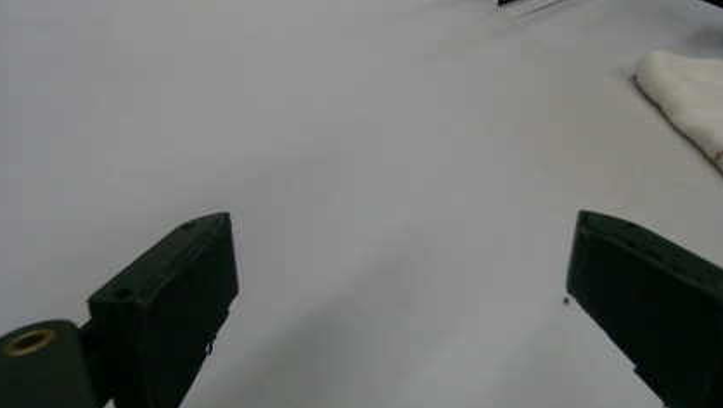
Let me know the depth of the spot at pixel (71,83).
8.5 inches

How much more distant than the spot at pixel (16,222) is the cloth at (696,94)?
4.4 inches

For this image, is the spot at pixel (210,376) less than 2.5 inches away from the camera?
Nope

